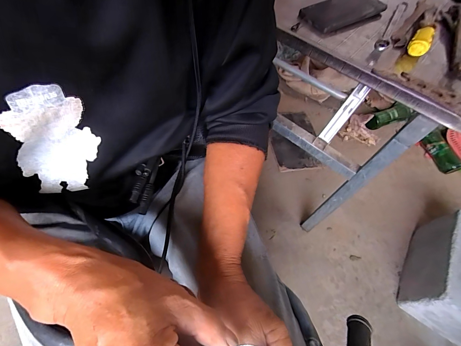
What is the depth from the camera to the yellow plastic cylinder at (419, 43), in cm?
44.1
